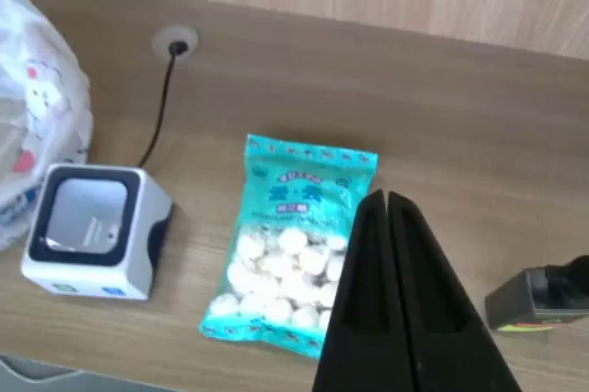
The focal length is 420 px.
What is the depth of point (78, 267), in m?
0.357
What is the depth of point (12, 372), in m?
1.020
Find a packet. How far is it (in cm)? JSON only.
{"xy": [280, 243], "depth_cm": 39.6}
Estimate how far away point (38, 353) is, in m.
0.383
